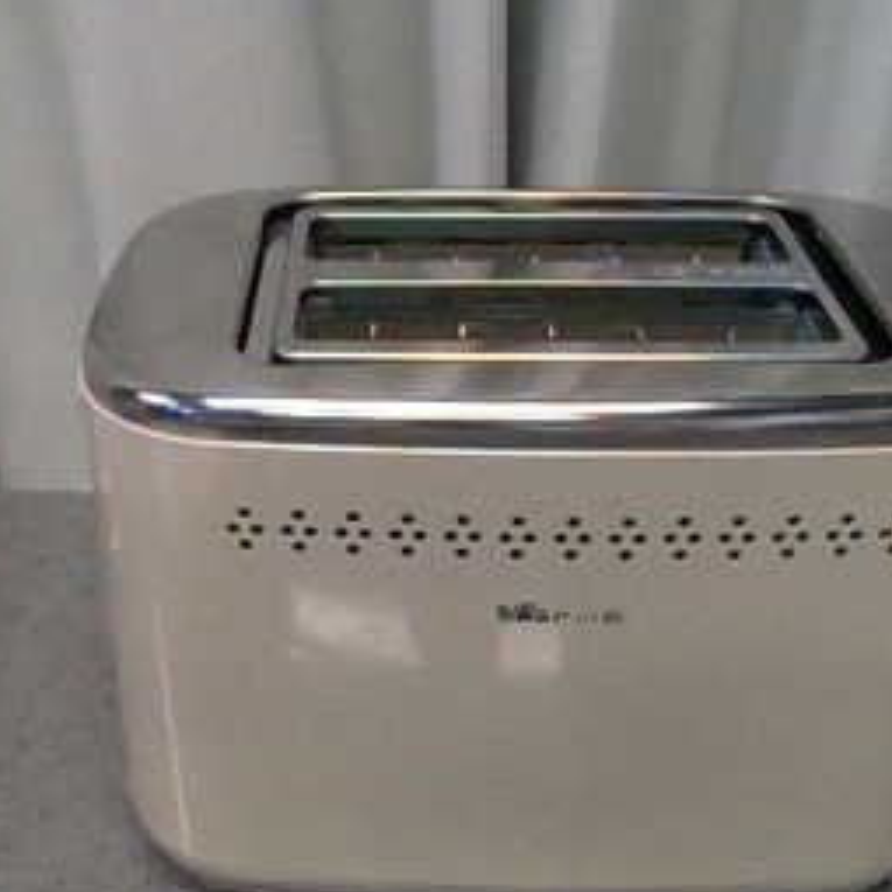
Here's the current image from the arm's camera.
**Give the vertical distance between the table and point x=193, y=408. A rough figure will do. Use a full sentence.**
Measured up from the table, point x=193, y=408 is at 18 centimetres.

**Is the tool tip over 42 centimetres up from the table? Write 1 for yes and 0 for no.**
0

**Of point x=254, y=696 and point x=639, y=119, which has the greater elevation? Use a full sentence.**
Of point x=254, y=696 and point x=639, y=119, point x=639, y=119 is higher.

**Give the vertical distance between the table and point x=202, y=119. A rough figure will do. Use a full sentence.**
Measured up from the table, point x=202, y=119 is at 18 centimetres.

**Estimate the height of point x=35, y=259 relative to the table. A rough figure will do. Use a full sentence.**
Point x=35, y=259 is 10 centimetres above the table.

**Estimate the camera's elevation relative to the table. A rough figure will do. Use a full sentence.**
The camera is 33 centimetres above the table.

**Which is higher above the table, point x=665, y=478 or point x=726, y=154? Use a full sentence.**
Of point x=665, y=478 and point x=726, y=154, point x=665, y=478 is higher.

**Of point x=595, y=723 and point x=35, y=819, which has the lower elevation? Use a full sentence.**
The one that's lower is point x=35, y=819.

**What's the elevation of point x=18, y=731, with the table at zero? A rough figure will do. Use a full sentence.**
Measured up from the table, point x=18, y=731 is at 0 centimetres.

